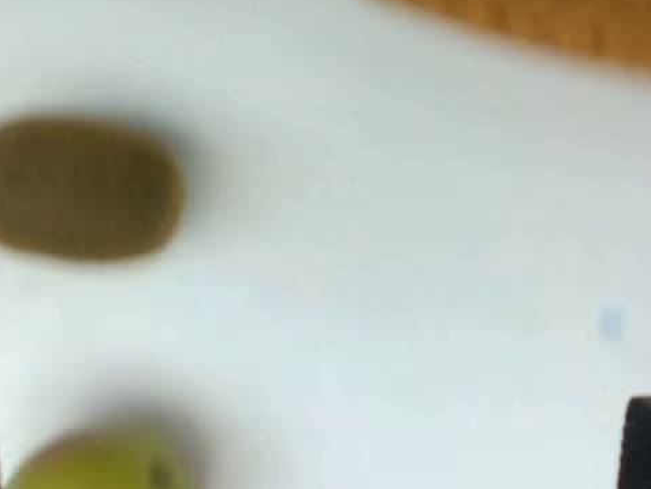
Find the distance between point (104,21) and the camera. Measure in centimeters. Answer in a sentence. In this image, the depth of point (104,21) is roughly 29.9 centimeters.
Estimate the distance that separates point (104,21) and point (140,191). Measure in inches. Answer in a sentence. Between point (104,21) and point (140,191), the distance is 2.8 inches.
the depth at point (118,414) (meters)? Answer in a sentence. The distance from the camera to point (118,414) is 0.312 meters.
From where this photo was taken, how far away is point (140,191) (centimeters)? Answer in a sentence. Looking through the camera, point (140,191) is about 27.2 centimeters away.
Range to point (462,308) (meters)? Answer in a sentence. Seen from the camera, point (462,308) lies at a depth of 0.315 meters.
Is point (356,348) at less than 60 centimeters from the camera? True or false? true
